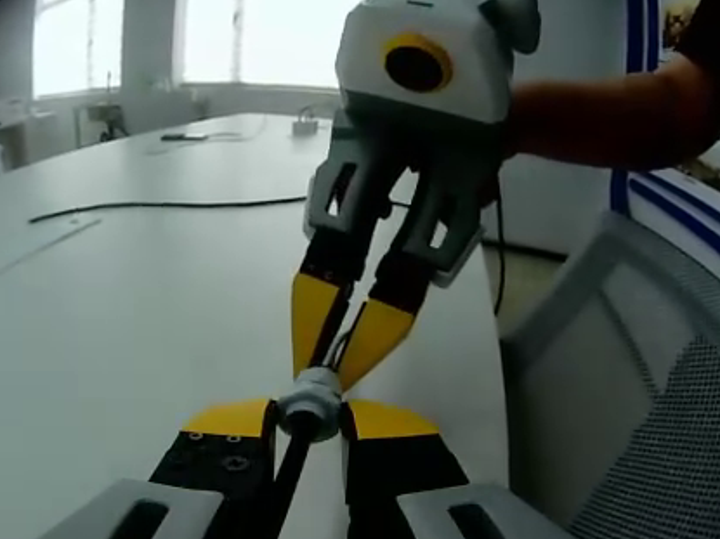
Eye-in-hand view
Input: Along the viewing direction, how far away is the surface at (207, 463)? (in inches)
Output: 2.7
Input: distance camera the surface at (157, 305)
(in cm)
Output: 32.1
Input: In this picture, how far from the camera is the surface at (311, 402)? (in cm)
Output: 11.8
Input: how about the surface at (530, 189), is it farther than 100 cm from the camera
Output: Yes.
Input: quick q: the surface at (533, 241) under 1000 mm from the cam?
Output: No.
